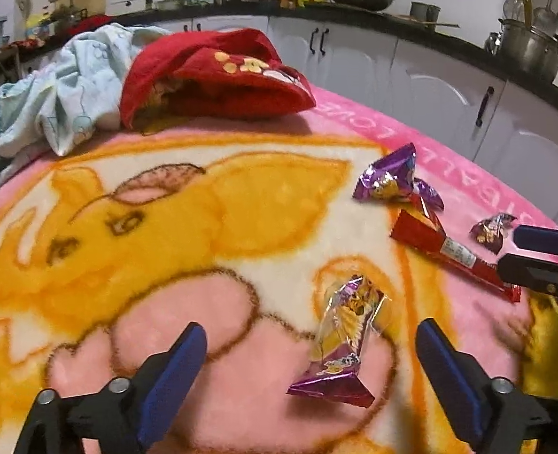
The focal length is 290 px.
Q1. Distance, the spot at column 483, row 216 to the blanket at column 87, row 254? Roughly is fine.
A1. 34 cm

Q2. What distance separates the blanket at column 87, row 254 from the camera? Roughly is fine.
A2. 16 cm

Q3. Depth of the spot at column 483, row 216 from the viewer? Roughly is fine.
A3. 23 cm

Q4. Tell me which of the spot at column 541, row 354 and the spot at column 537, row 247 sits nearer to the lens.
A4. the spot at column 541, row 354

Q5. Let me know the depth of the spot at column 507, row 254. Roughly is fine.
A5. 13 cm

Q6. 10 cm — is the spot at column 304, row 335 closer than that to the camera?
A6. no

Q7. i need the depth for the spot at column 223, row 338
Roughly is fine.
A7. 13 cm

Q8. What's the straight distance from the spot at column 373, row 280 over to the spot at column 541, row 354? Roughly is fine.
A8. 14 cm

